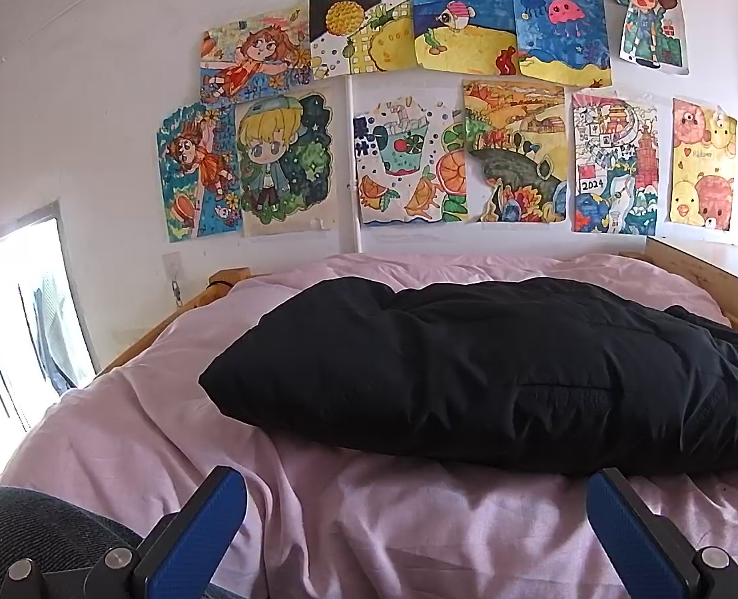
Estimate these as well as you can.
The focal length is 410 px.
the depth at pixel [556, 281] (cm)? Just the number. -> 35.9
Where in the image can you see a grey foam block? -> Not in frame.
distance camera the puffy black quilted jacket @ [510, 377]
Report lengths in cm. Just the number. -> 21.6
